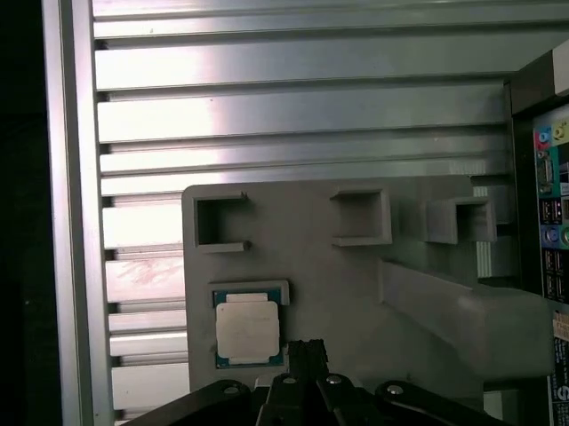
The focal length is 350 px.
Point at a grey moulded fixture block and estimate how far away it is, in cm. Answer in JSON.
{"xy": [465, 217], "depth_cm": 24.5}
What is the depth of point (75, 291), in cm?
26.0
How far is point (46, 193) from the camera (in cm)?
107.9
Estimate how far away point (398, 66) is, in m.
0.269
